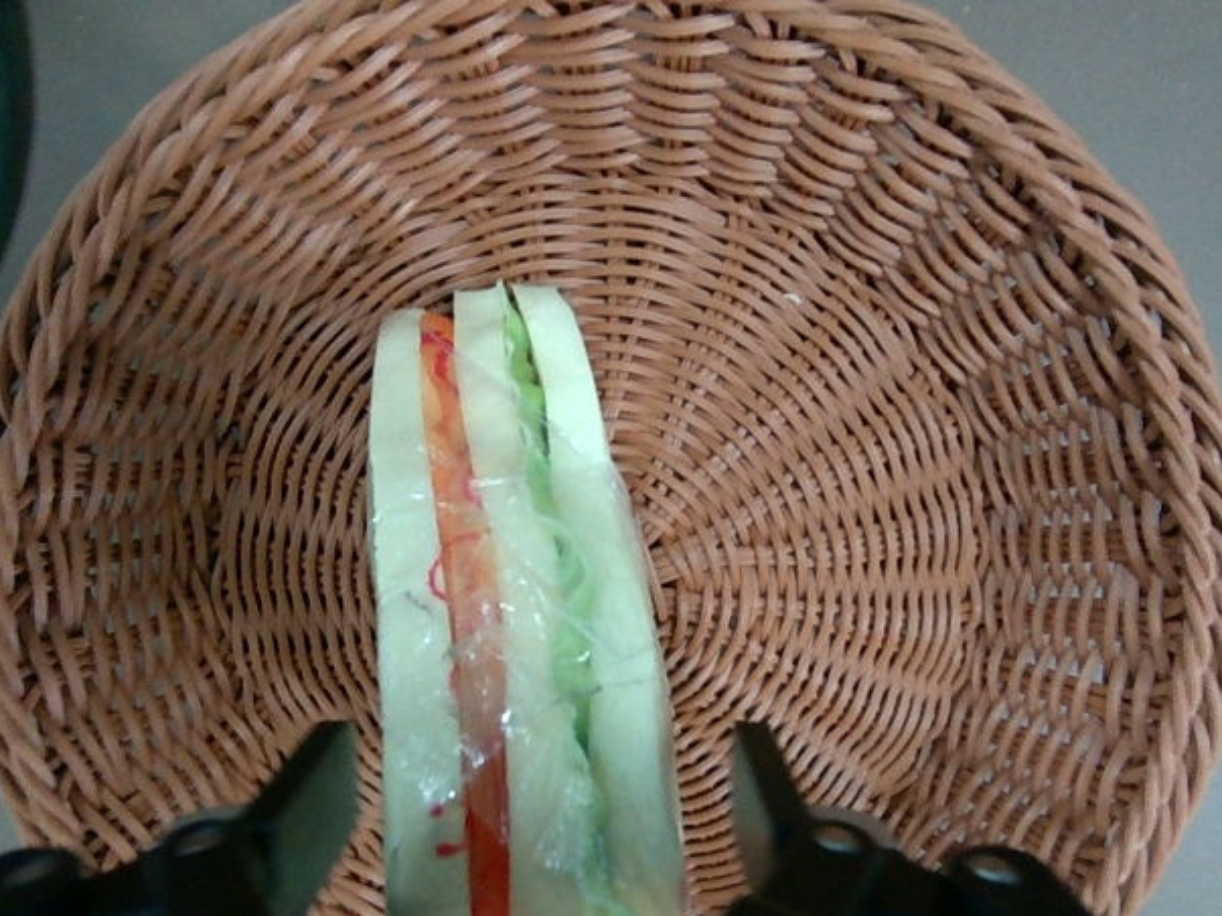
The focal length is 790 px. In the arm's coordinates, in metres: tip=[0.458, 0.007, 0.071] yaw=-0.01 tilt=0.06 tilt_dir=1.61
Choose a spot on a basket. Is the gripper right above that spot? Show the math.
Basket: at (906, 369)
Where the gripper would land: (549, 748)
Offset right in the image: about 0.093 m
Offset up in the image: about 0.081 m
Image right, in the arm's axes = (cos(yaw), sin(yaw)) = (cos(-0.01), sin(-0.01)) = (1.000, -0.010)
Image up, in the arm's axes = (-sin(yaw), cos(yaw)) = (0.010, 1.000)
Move = offset right * image right + offset up * image up = 0.093 * (1.000, -0.010) + 0.081 * (0.010, 1.000) = (0.094, 0.080) m
Goal = tip + move = (0.458, 0.007) + (0.094, 0.080) = (0.552, 0.087) m
Distance to move = sqrt(0.094^2 + 0.080^2) = 0.123 m
Lined up (within 0.02 m)? 0.123 >= 0.02, so no
